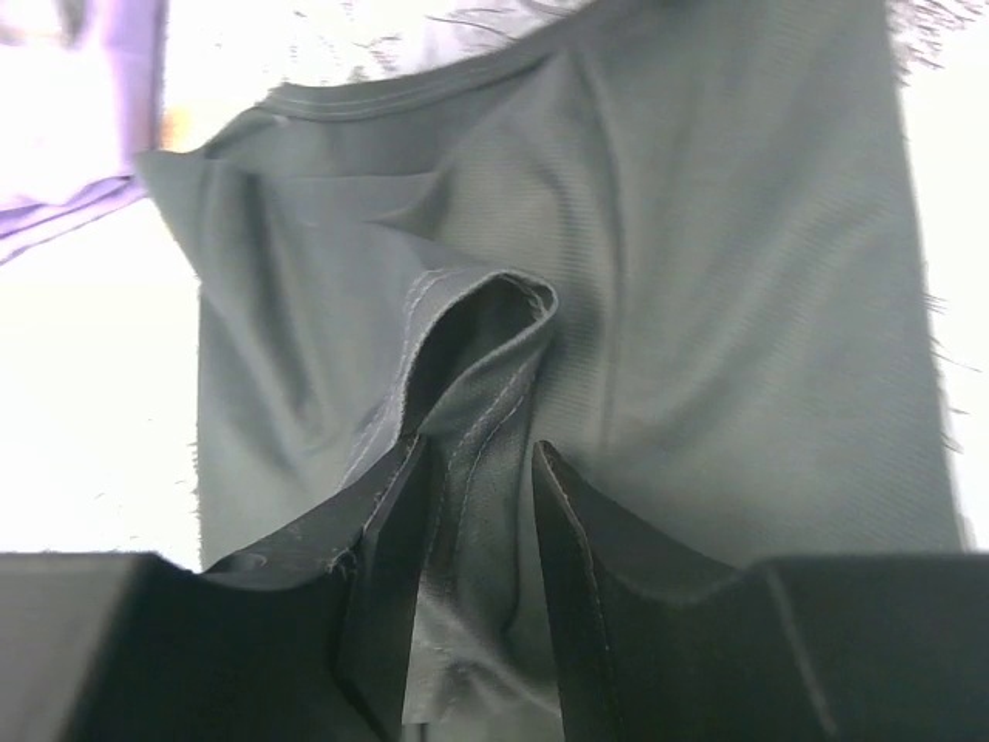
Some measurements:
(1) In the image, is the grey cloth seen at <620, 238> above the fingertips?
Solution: yes
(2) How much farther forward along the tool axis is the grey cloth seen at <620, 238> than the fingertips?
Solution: 5.6 centimetres
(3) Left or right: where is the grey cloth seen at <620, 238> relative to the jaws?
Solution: right
